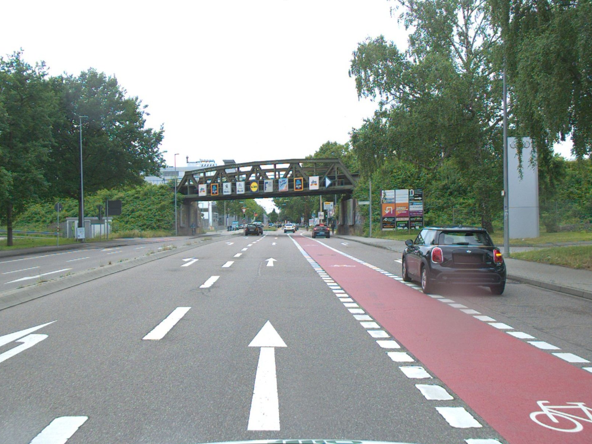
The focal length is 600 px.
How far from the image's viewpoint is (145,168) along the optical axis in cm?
5419

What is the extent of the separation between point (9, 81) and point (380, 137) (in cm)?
2323

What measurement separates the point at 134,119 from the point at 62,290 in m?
41.8

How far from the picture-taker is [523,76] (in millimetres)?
17525

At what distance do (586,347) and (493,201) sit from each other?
100 feet

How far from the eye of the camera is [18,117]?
43.7 metres

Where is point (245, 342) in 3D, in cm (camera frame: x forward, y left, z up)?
(761, 64, -147)

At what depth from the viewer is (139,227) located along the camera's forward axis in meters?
75.3

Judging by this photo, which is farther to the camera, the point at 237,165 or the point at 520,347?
the point at 237,165

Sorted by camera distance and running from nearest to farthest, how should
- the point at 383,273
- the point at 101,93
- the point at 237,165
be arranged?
the point at 383,273 → the point at 101,93 → the point at 237,165

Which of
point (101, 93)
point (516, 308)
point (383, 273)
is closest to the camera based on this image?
point (516, 308)

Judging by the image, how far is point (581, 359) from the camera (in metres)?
6.92

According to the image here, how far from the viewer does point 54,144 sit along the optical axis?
4612cm

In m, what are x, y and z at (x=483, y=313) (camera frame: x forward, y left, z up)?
(10.21, -3.18, -1.48)

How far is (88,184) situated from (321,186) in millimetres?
27637

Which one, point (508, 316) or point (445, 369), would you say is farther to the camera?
point (508, 316)

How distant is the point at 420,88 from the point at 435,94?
9.00ft

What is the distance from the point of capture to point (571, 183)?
169ft

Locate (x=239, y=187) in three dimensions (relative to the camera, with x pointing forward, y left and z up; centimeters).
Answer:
(7622, 722, 419)

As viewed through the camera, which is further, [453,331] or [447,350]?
[453,331]

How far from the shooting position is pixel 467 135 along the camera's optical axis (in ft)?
127

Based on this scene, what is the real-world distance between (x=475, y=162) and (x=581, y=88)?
21330 millimetres

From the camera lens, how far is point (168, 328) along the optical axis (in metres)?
8.64
